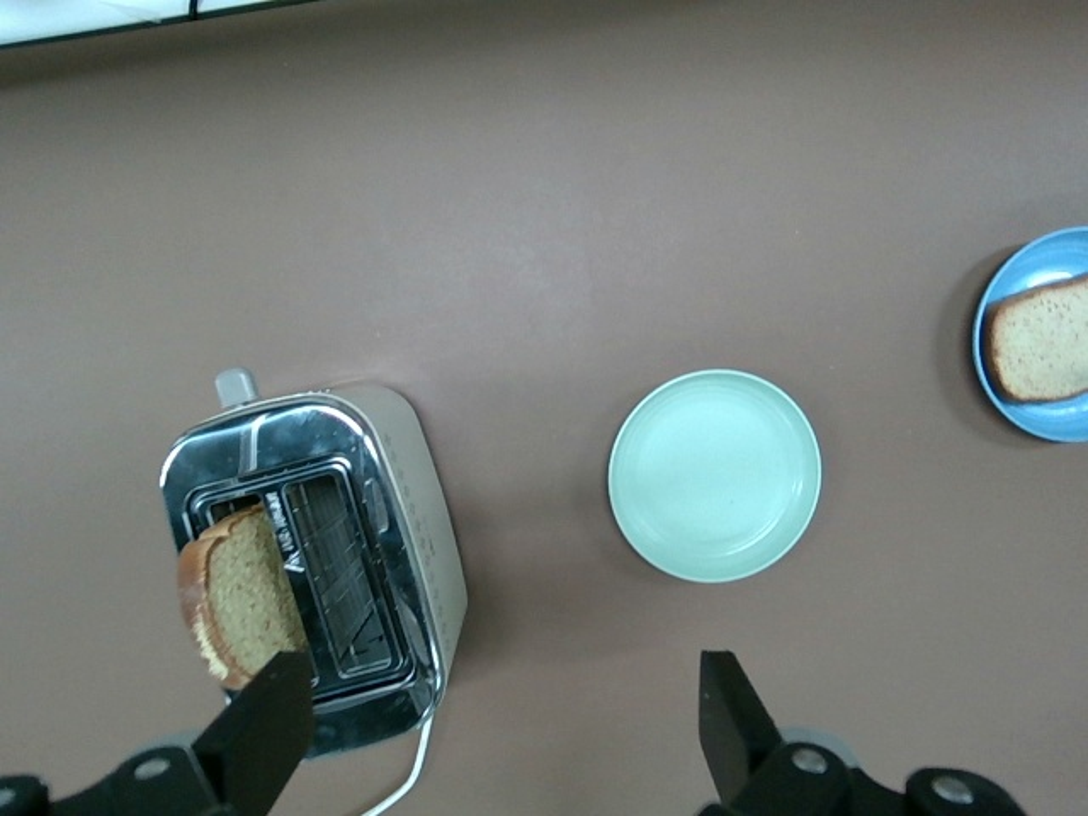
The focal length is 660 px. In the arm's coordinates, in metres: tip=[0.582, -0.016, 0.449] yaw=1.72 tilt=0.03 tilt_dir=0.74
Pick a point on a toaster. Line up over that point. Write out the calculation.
Toaster: at (334, 459)
Where the gripper would land: (531, 427)
Gap right in the picture: about -0.128 m
Gap up in the picture: about 0.006 m (measured in the arm's xy plane; from this camera angle, the point appears below the landing spot)
Picture right, in the arm's axes = (cos(yaw), sin(yaw)) = (cos(1.72), sin(1.72)) = (-0.149, 0.989)
Picture up, in the arm's axes = (-sin(yaw), cos(yaw)) = (-0.989, -0.149)
Move = gap right * picture right + gap up * picture up = -0.128 * (-0.149, 0.989) + 0.006 * (-0.989, -0.149) = (0.013, -0.127) m
Goal = tip + move = (0.582, -0.016) + (0.013, -0.127) = (0.595, -0.143) m
Distance to move = sqrt(0.013^2 + (-0.127)^2) = 0.128 m
Lined up before the move (within 0.02 m)? 0.128 >= 0.02, so no
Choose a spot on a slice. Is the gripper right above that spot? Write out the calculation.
Slice: at (240, 611)
Where the gripper would land: (531, 427)
Gap right in the picture: about -0.184 m
Gap up in the picture: about -0.085 m
Picture right, in the arm's axes = (cos(yaw), sin(yaw)) = (cos(1.72), sin(1.72)) = (-0.149, 0.989)
Picture up, in the arm's axes = (-sin(yaw), cos(yaw)) = (-0.989, -0.149)
Move = gap right * picture right + gap up * picture up = -0.184 * (-0.149, 0.989) + (-0.085) * (-0.989, -0.149) = (0.111, -0.169) m
Goal = tip + move = (0.582, -0.016) + (0.111, -0.169) = (0.693, -0.185) m
Distance to move = sqrt(0.111^2 + (-0.169)^2) = 0.202 m
Lined up (within 0.02 m)? 0.202 >= 0.02, so no
